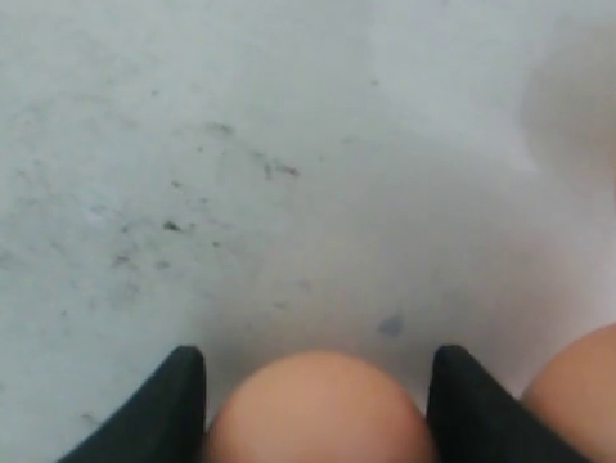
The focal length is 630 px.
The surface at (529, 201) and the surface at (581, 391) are 34 millimetres apart.
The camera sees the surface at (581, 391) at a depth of 93 millimetres.
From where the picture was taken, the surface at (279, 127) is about 106 millimetres away.
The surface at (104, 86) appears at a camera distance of 104 millimetres.
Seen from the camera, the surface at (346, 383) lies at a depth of 101 millimetres.
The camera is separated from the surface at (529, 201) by 111 millimetres.
